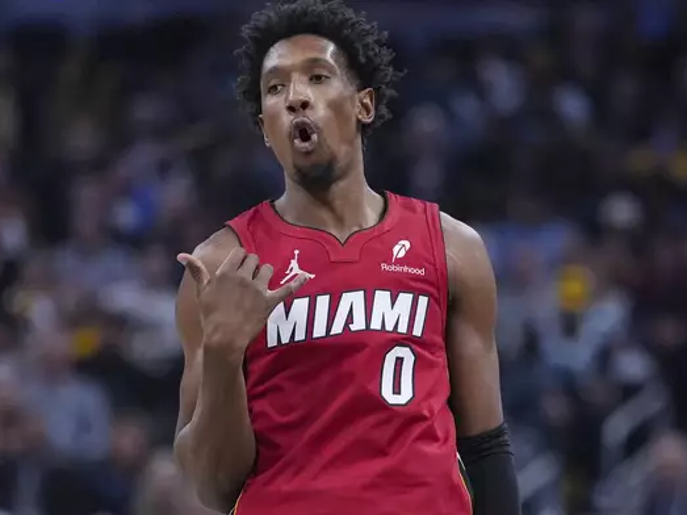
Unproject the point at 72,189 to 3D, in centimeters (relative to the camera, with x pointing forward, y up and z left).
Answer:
(2183, 47, 189)

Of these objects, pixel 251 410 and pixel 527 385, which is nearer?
pixel 251 410

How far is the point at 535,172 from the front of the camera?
2262 cm

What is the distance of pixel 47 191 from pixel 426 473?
15329 mm

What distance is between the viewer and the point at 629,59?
2631 centimetres

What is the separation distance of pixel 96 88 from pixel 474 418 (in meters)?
18.0

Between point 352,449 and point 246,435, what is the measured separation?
9.3 inches

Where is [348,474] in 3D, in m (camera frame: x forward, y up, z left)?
(6.72, -0.47, -0.01)

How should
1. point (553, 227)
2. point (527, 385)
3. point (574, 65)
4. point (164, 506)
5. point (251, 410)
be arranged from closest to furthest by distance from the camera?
point (251, 410) < point (164, 506) < point (527, 385) < point (553, 227) < point (574, 65)

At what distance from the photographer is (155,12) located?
27831 mm

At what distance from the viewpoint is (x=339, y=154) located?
284 inches

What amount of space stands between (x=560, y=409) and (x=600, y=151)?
559 cm

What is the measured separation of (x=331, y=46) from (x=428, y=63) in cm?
1891

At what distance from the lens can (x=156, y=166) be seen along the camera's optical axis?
74.6 feet

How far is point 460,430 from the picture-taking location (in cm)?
737

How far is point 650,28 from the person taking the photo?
89.4 ft

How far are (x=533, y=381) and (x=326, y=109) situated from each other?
11.1m

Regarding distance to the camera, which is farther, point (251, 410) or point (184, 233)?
point (184, 233)

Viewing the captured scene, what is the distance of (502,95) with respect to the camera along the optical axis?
25248mm

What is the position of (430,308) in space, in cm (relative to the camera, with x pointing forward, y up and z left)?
(709, -11, -20)

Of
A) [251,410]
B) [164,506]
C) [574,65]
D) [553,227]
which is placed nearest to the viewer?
[251,410]

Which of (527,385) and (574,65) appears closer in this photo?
(527,385)

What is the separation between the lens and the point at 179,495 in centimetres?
1410
